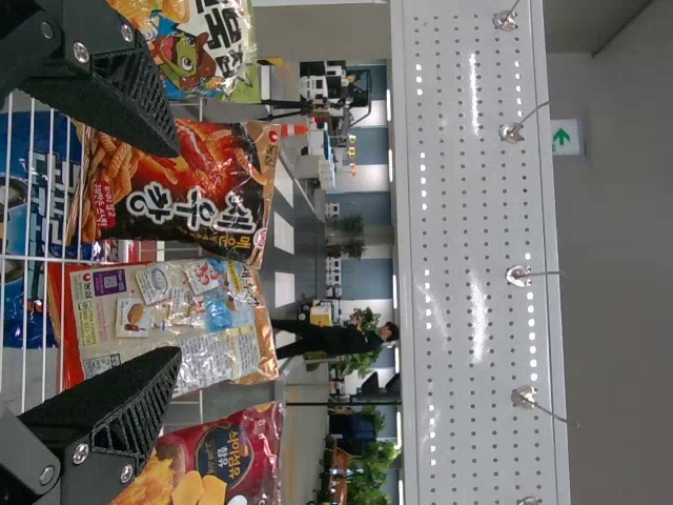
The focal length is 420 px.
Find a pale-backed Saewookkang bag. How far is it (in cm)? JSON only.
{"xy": [158, 311], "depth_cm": 43.2}
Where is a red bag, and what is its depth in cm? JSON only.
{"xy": [237, 447], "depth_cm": 47.4}
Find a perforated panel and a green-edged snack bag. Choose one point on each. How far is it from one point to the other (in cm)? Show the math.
Perforated panel: at (452, 264), depth ≈ 49.0 cm
Green-edged snack bag: at (217, 53), depth ≈ 48.3 cm
Gap in the image plane ≈ 37.3 cm
Depth gap = 49.0 − 48.3 = 0.7 cm
Distance = √(gap in the image plane² + depth gap²) = √(37.3² + 0.7²) = 37.3 cm
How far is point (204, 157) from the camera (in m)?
0.451
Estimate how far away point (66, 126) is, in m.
0.474
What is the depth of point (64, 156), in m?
0.470
